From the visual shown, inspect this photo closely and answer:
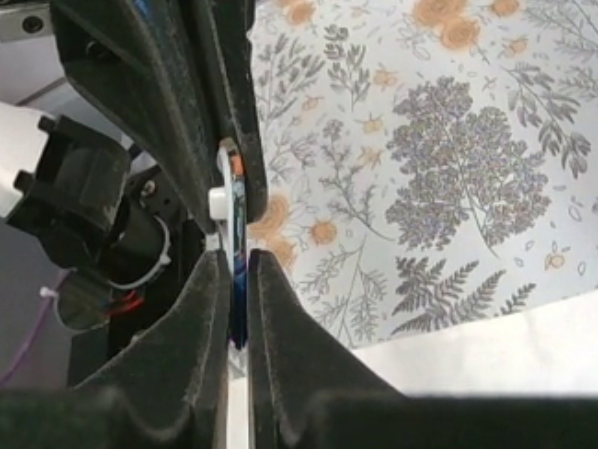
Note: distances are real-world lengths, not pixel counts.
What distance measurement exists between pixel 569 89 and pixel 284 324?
0.433 metres

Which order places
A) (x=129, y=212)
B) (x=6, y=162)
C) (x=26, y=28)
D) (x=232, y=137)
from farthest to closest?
1. (x=129, y=212)
2. (x=6, y=162)
3. (x=26, y=28)
4. (x=232, y=137)

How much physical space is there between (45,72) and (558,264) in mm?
626

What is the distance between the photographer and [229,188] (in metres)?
0.153

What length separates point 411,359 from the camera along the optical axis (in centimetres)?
43.6

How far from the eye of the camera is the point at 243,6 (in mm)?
160

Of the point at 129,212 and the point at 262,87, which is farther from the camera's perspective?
the point at 262,87

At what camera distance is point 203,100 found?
15.8 cm

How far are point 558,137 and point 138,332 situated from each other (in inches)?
12.88

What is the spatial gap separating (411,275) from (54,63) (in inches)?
21.22

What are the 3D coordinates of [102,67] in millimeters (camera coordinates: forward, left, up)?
(198, 56, 44)

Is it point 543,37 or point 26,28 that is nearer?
point 26,28

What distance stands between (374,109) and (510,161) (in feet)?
0.405

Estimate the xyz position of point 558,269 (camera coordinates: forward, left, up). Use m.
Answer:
(0.425, -0.147, -0.025)

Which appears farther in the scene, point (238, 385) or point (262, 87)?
point (262, 87)

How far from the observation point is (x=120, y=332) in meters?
0.566

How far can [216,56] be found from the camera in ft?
0.513

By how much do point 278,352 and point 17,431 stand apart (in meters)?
0.060

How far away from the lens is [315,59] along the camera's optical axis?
62.1 cm

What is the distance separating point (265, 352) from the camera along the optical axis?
3.66 inches

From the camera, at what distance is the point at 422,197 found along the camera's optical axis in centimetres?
49.5

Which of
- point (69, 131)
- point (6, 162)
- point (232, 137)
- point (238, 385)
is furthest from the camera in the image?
point (69, 131)

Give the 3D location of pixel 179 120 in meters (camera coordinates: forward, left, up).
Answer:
(0.158, 0.027, 0.023)
